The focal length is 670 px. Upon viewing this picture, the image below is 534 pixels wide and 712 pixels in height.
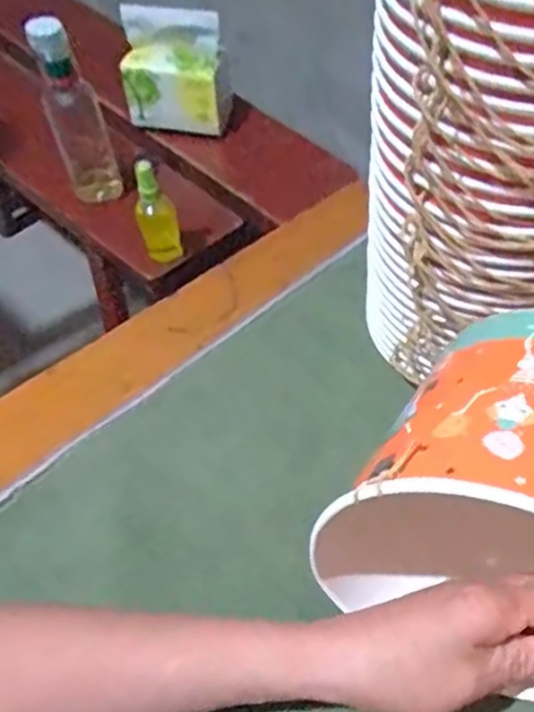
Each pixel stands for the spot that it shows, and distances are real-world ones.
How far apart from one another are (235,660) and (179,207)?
0.68m

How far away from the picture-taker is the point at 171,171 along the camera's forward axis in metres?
0.87

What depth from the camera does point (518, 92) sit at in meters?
0.30

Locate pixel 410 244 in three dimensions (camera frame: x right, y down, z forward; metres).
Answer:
(0.080, -0.059, 0.373)

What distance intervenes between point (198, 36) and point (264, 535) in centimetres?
87.4

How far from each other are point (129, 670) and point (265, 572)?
109 millimetres

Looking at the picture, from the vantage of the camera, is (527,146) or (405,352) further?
(405,352)

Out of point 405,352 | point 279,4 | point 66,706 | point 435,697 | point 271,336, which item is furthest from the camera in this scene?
point 279,4

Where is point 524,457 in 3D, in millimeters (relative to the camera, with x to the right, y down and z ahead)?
(98, 38, 240)

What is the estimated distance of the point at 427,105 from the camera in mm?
323

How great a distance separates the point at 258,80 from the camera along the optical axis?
139.6cm

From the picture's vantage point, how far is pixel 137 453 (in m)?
0.42

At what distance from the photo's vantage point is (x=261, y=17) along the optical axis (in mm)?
1298

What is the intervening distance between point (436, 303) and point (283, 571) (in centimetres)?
18.5

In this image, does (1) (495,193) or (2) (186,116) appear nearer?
(1) (495,193)

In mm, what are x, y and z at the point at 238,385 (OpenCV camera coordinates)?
(-17, 23, 465)

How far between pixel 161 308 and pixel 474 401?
30.5 centimetres

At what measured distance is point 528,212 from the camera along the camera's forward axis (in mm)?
337

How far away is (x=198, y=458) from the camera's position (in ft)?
1.41

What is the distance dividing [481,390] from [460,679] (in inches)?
5.05

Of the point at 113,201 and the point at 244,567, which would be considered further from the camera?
the point at 113,201

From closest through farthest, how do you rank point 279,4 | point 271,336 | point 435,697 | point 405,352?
1. point 435,697
2. point 405,352
3. point 271,336
4. point 279,4

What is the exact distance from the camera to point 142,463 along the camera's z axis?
0.42m
